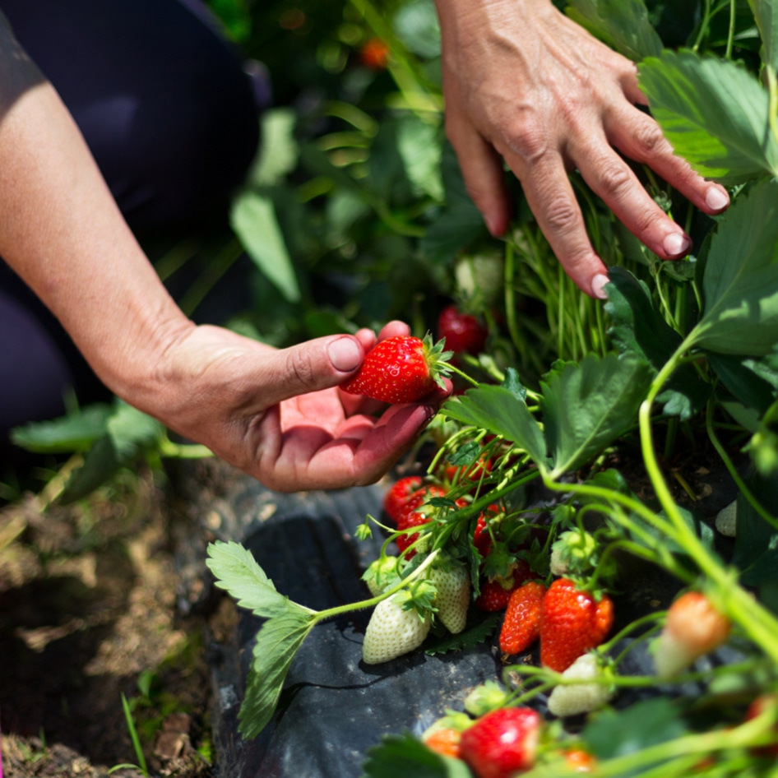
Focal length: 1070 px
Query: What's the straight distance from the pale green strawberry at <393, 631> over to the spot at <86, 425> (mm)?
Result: I get 308 millimeters.
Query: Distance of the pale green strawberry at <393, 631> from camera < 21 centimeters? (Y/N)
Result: N.
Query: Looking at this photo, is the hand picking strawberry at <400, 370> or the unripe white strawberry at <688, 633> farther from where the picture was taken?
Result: That would be the hand picking strawberry.
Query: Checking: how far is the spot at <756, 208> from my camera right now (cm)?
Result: The camera is 46.0 centimeters from the spot at <756, 208>.
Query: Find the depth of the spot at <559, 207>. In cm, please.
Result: I'd say 56.6 centimeters.
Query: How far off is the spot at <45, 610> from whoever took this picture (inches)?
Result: Estimated at 29.2 inches.
